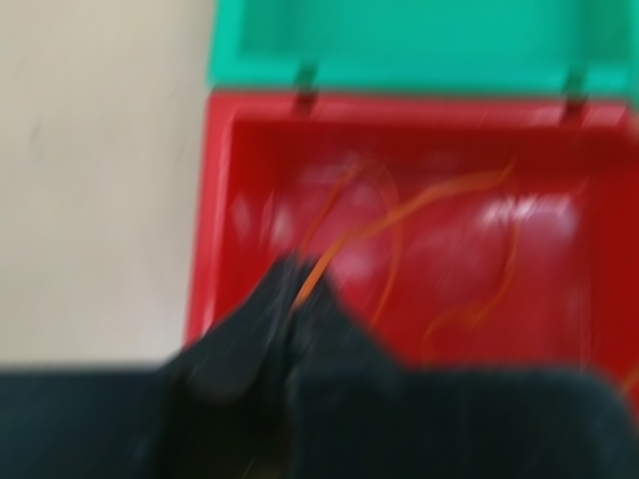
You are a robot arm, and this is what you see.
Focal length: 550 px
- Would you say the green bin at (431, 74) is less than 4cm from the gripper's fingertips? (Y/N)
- N
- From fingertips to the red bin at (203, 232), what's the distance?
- From the fingertips, the distance to the red bin at (203, 232) comes to 4.9cm.
